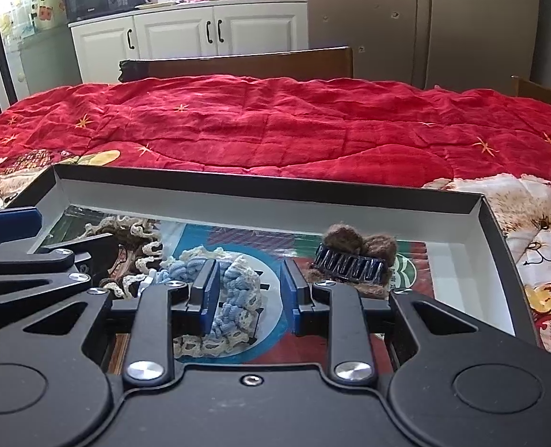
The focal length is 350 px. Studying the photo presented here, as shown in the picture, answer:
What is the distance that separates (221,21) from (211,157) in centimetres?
145.6

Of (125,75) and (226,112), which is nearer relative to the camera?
(226,112)

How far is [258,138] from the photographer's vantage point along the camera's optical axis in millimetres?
338

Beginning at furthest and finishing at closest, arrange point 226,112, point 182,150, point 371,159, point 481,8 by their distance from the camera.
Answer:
point 481,8 > point 226,112 > point 182,150 > point 371,159

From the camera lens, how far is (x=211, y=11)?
4.701 feet

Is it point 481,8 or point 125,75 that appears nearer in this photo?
point 125,75

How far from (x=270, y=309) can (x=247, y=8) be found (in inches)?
63.08

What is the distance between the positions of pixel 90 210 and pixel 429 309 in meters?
0.242

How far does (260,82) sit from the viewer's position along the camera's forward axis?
1.426 ft

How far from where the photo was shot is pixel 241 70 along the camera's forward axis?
610 millimetres

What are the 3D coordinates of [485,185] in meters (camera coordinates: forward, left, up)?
(0.262, -0.179, 0.027)

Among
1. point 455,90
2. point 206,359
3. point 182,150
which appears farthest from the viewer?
point 455,90

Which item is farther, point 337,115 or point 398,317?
point 337,115

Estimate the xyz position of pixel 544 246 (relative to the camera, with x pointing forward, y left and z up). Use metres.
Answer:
(0.208, -0.200, -0.024)

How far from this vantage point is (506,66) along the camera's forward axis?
1.037 m

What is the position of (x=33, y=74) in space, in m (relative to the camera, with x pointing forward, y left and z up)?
(1.508, 1.350, 0.797)

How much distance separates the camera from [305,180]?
218 mm

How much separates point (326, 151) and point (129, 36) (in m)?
1.730

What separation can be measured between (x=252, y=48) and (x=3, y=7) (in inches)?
53.64

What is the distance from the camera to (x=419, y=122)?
367 millimetres

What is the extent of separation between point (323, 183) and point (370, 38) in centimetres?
112.3

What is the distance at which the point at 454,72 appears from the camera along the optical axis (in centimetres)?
110.5

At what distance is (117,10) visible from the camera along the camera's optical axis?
1.478 metres
